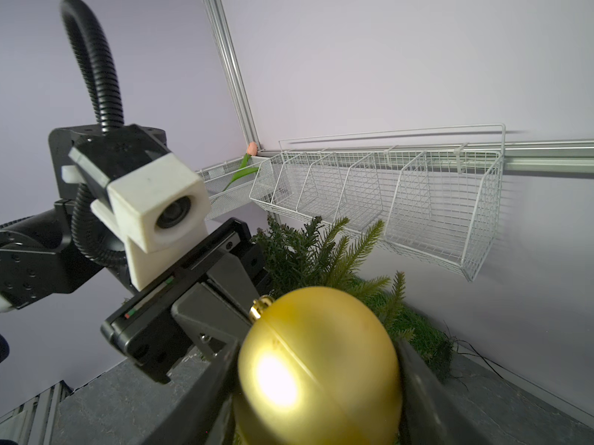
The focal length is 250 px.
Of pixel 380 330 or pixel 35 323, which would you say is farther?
pixel 35 323

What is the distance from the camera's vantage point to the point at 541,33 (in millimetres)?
251

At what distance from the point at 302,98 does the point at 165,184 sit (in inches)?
23.03

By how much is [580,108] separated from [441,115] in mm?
153

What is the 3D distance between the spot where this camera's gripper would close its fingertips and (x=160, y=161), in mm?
97

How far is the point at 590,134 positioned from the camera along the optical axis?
24.9 centimetres

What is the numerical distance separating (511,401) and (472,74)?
0.498 m

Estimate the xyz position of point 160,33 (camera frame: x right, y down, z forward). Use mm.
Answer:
(-373, -486, 703)

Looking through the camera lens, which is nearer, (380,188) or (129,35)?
(380,188)

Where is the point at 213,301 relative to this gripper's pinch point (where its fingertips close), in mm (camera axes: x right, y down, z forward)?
(-53, -7, 48)

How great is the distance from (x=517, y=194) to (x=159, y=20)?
2.993 ft

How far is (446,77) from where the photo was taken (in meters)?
0.344

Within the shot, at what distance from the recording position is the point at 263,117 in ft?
2.627

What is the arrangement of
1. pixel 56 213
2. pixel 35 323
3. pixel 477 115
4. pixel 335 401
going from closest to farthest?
pixel 335 401 < pixel 56 213 < pixel 477 115 < pixel 35 323

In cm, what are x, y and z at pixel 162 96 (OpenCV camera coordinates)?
(-37.9, -33.5, 73.1)

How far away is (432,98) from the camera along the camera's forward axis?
371 mm

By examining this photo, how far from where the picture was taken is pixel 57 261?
18.0cm

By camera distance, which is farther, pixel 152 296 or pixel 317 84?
pixel 317 84

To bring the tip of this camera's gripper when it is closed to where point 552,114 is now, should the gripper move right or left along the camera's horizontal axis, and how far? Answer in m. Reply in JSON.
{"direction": "right", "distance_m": 0.290}

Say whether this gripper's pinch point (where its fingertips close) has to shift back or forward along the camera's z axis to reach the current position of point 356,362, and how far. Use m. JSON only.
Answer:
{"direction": "back", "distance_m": 0.026}

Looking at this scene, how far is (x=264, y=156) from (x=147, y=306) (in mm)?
745

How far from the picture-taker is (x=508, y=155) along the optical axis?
0.304m

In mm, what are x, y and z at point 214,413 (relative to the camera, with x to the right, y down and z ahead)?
(-24, 53, 77)

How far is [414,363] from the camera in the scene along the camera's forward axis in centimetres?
7.9

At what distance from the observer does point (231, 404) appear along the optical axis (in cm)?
8.2

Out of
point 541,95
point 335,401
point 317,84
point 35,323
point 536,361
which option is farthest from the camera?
point 35,323

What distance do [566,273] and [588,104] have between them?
0.209 metres
